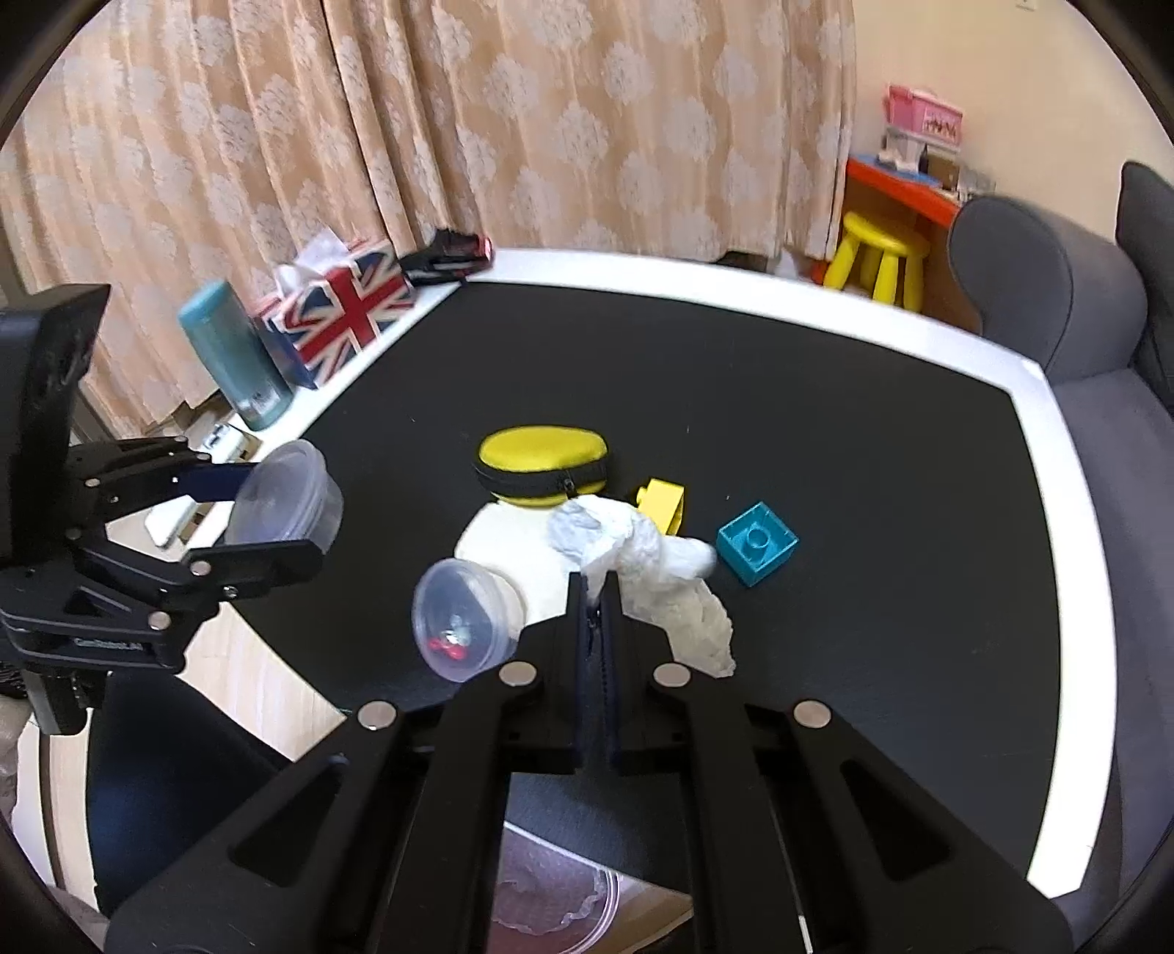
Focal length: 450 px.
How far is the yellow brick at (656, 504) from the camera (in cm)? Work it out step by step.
True size ≈ 2.5 cm
Opposite edges: (636, 500), (682, 511)
Size in pixels = √((682 − 636)² + (511 − 500)²) = 47 px
Distance = focal length × true size / size in pixels = 450 × 2.5 / 47 = 23.9 cm
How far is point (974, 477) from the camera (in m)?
0.25
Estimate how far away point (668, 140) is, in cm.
89.7
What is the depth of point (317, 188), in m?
0.80
